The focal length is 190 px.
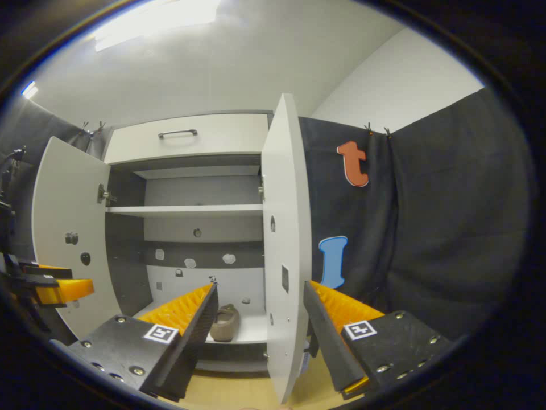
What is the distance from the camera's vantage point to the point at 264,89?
1.67m

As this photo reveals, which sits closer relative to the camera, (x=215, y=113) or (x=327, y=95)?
(x=215, y=113)

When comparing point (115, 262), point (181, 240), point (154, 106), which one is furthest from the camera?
point (154, 106)

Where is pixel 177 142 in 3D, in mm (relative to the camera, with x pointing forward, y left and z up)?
(421, 251, 194)

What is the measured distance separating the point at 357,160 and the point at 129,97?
222.3cm

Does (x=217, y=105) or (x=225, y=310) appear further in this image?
(x=217, y=105)

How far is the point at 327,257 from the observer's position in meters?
0.80

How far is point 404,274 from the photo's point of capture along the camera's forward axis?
0.75 m

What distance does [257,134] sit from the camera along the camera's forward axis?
46.9 cm

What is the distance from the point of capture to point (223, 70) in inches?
50.80

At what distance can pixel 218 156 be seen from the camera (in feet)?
1.48

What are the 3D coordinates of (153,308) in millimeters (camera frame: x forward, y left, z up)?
(503, 460, -461)

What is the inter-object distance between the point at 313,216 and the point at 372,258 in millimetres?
425

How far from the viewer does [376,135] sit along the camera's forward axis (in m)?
0.94

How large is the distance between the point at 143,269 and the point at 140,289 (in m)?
0.10

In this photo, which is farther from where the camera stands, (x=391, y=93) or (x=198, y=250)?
(x=391, y=93)

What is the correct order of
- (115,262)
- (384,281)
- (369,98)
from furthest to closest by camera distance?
(369,98)
(384,281)
(115,262)

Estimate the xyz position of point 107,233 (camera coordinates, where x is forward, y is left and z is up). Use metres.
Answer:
(0.366, 0.470, -0.092)

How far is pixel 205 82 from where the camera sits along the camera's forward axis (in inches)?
54.74

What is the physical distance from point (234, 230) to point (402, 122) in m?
1.29

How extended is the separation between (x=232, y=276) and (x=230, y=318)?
20.0 centimetres

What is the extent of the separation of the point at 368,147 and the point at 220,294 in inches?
43.51

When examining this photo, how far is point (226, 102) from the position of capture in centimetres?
178.5
